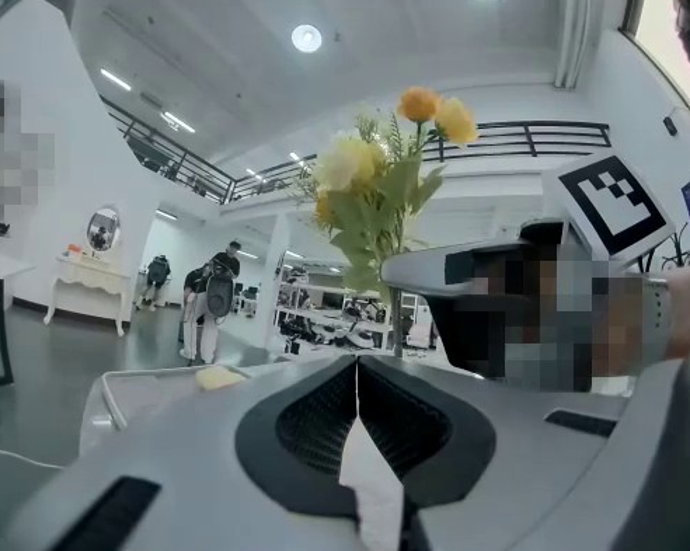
### Tell me if the point at (480, 160) is farther away than the point at (512, 114). True or false?
False

### If I'm looking through this camera, how far away is the point at (446, 170)? Give it in meters. Tell me briefly.
Roughly 2.19 m from the viewpoint.

### What's the difference between how far the point at (529, 191) is and how far the point at (411, 175) is from the camera? Give it in meters. Answer in a sentence.
It's 1.60 m deeper.

### Depth estimate for the point at (387, 330), please. Give it in meters. Answer in a sentence.
The point at (387, 330) sits about 2.41 m away.

### Report the depth value at the point at (366, 196). Give it in meters. Answer in a sentence.
The camera is 0.19 m from the point at (366, 196).

### Please determine how far apart the point at (480, 160) and the point at (529, 191) are. Give it in meters. Tell me briefly.
~0.67 m

### Distance between the point at (446, 170) and the point at (512, 114) please
Give it in meters. Tell me briefly.
Estimated: 2.25 m.

